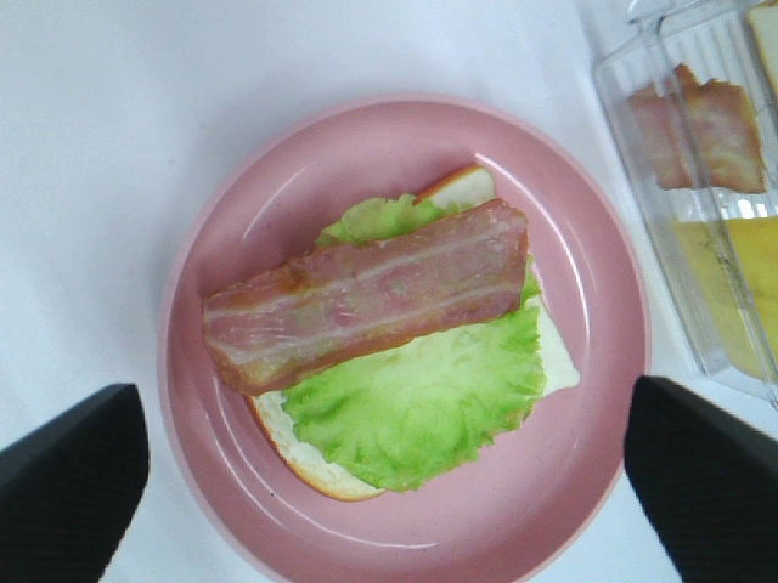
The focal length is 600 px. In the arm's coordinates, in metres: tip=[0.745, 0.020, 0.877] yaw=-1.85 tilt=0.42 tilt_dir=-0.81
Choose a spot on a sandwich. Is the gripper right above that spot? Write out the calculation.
Sandwich: at (398, 345)
Where the gripper would land: (317, 347)
Gap right in the picture ≈ 0.031 m
Gap up in the picture ≈ 0.000 m
Picture right, in the arm's axes = (cos(yaw), sin(yaw)) = (cos(-1.85), sin(-1.85)) = (-0.276, -0.961)
Picture up, in the arm's axes = (-sin(yaw), cos(yaw)) = (0.961, -0.276)
Move = gap right × picture right + gap up × picture up = 0.031 × (-0.276, -0.961) + 0.000 × (0.961, -0.276) = (-0.009, -0.030) m
New position = tip + move = (0.745, 0.020) + (-0.009, -0.030) = (0.736, -0.010) m
Length of the move = √((-0.009)² + (-0.030)²) = 0.031 m
Lined up (within 0.02 m)? 0.031 ≥ 0.02, so no
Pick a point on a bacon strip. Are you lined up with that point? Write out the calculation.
Bacon strip: at (342, 303)
Where the gripper would land: (317, 347)
Gap right in the picture ≈ 0.009 m
Gap up in the picture ≈ 0.017 m
Picture right, in the arm's axes = (cos(yaw), sin(yaw)) = (cos(-1.85), sin(-1.85)) = (-0.276, -0.961)
Picture up, in the arm's axes = (-sin(yaw), cos(yaw)) = (0.961, -0.276)
Move = gap right × picture right + gap up × picture up = 0.009 × (-0.276, -0.961) + 0.017 × (0.961, -0.276) = (0.014, -0.013) m
New position = tip + move = (0.745, 0.020) + (0.014, -0.013) = (0.759, 0.007) m
Length of the move = √(0.014² + (-0.013)²) = 0.019 m
Lined up (within 0.02 m)? 0.019 < 0.02, so yes
